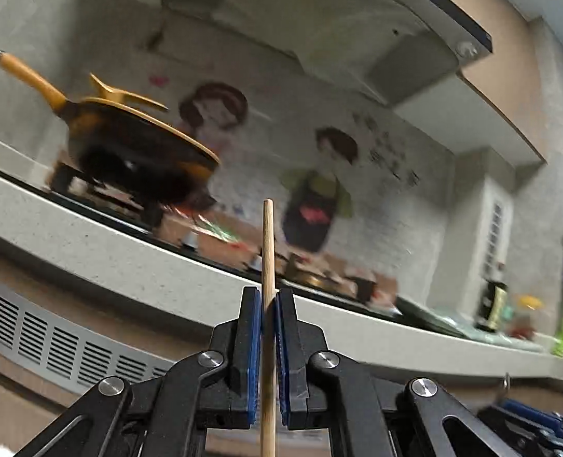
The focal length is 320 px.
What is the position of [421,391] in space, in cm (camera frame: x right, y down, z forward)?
(3.5, 4.1, 6.6)

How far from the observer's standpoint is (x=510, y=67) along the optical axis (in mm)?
780

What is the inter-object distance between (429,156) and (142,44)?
42.93 inches

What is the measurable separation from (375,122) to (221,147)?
1.797 ft

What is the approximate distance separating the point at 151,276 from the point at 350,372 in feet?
0.762

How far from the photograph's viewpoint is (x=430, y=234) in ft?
3.631

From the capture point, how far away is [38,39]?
0.465 meters

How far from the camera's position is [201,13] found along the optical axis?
82.0 centimetres

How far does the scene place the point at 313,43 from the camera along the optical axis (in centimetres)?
83.7

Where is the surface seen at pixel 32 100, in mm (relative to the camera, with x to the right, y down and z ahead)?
(-622, -315, 574)

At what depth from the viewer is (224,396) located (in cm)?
7.2

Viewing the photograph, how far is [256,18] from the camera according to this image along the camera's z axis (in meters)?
0.794

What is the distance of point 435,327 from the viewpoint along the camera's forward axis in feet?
1.501

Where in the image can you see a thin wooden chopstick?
[267,375]

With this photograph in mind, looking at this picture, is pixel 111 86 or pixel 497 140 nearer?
pixel 111 86

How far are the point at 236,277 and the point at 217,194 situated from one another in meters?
0.616

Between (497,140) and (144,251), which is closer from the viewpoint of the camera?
(144,251)

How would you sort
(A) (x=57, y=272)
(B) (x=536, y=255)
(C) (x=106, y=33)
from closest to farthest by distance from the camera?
1. (A) (x=57, y=272)
2. (C) (x=106, y=33)
3. (B) (x=536, y=255)
